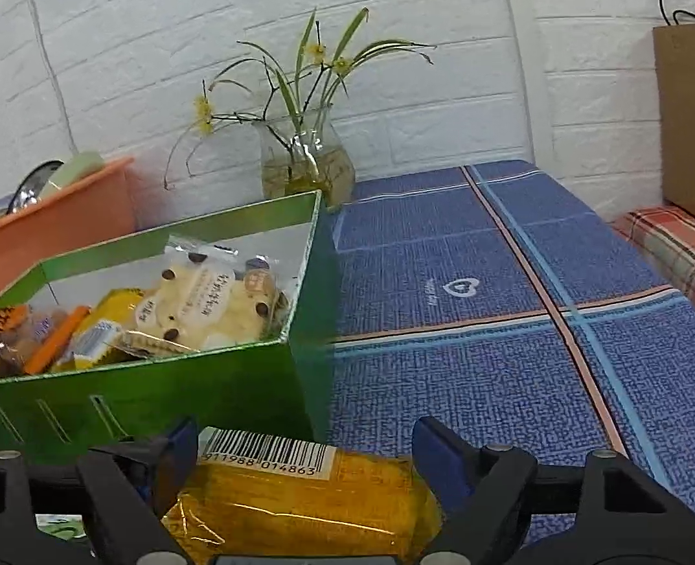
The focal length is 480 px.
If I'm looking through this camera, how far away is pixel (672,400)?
about 19.0 centimeters

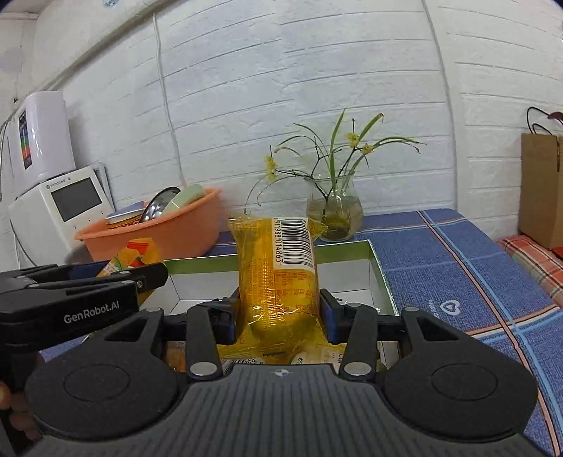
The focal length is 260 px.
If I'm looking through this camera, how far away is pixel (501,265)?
about 27.6 centimeters

